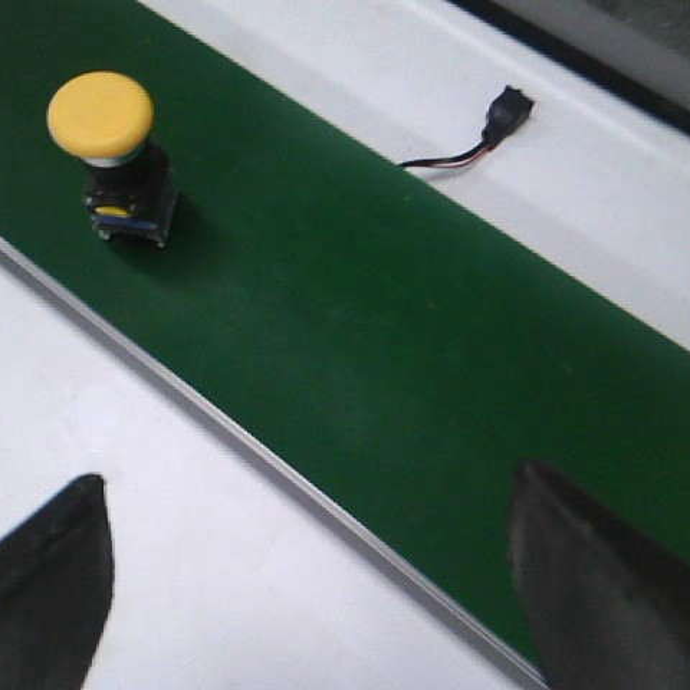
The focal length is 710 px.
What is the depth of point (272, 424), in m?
0.288
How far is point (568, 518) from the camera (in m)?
0.096
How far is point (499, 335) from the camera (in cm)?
30.5
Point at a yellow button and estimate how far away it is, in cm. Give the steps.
Pixel: (101, 114)
Opposite edges: (48, 115), (153, 115)
Apparent size = 153 - 48 = 105 px
True size ≈ 3.4 cm
Depth = focal length × true size / apparent size = 710 × 3.4 / 105 = 23.0 cm
